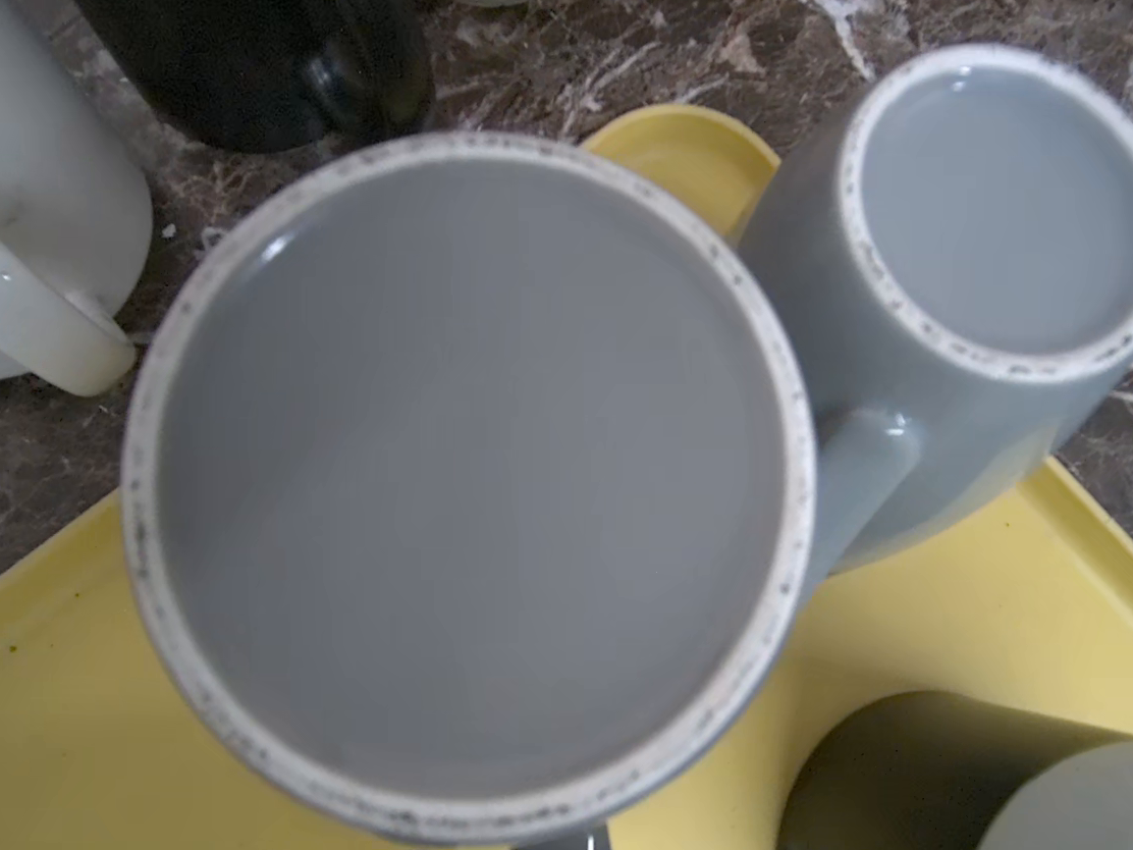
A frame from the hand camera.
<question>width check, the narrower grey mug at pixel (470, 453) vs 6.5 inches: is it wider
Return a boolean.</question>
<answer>False</answer>
